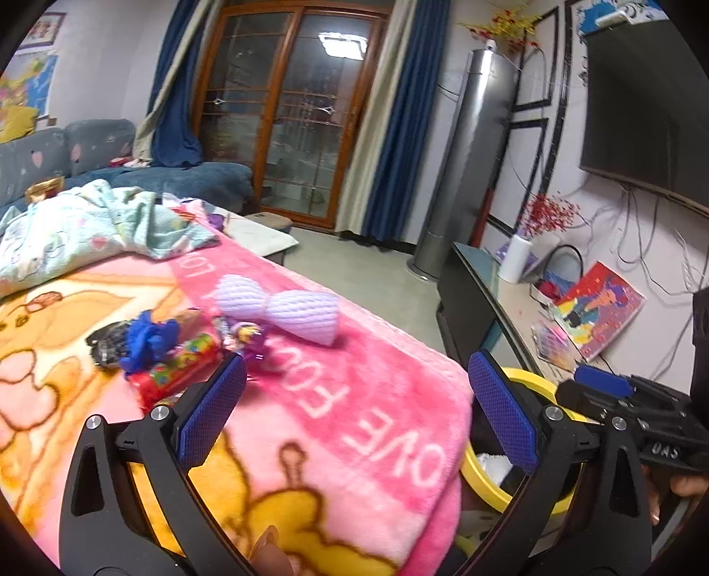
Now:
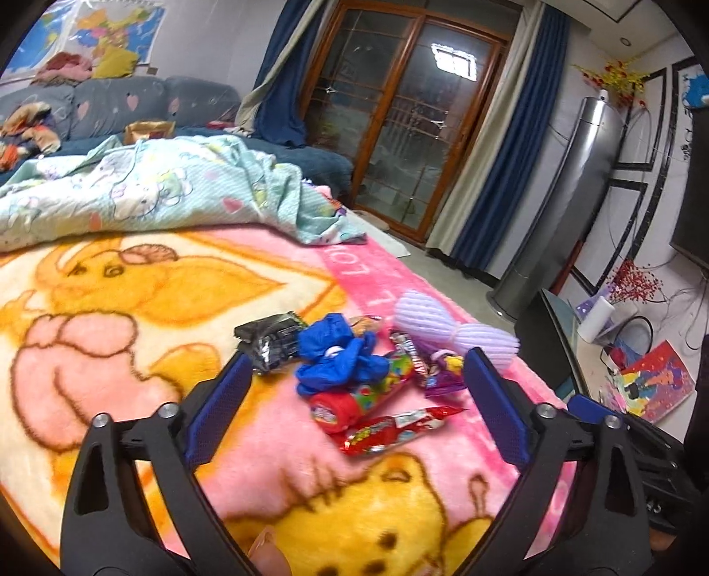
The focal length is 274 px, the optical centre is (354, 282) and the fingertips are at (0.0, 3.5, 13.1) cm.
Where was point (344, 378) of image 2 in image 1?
[136, 360]
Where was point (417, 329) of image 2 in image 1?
[232, 310]
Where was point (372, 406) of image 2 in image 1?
[167, 380]
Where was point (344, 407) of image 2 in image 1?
[143, 384]
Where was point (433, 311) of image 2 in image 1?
[243, 290]
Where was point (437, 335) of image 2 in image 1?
[249, 311]
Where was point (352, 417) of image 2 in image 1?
[149, 391]
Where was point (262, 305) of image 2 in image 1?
[112, 319]
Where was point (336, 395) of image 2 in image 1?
[137, 375]
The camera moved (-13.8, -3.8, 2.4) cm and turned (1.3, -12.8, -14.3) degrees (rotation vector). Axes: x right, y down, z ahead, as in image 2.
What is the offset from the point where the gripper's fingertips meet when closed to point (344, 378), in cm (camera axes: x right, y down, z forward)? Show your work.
Same point in image 1: (136, 360)
Lens distortion: too large to triangulate
Depth by eye ≈ 16.9 cm
Right of the camera ≈ -0.6 cm
Down from the camera ≈ 6.2 cm
Offset = (right, down, depth) − fingertips = (-0.6, 6.2, 16.9) − (0.0, 3.5, 13.1) = (-0.6, 2.7, 3.8) cm
Between the fingers? no
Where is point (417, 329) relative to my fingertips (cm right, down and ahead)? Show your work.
Same point in image 1: (232, 310)
Lens distortion: too large to triangulate
Depth by eye ≈ 27.2 cm
Right of the camera ≈ 6.5 cm
Down from the camera ≈ 4.9 cm
Offset = (right, down, depth) − fingertips = (6.5, 4.9, 27.2) − (0.0, 3.5, 13.1) = (6.5, 1.4, 14.1) cm
Between the fingers? no
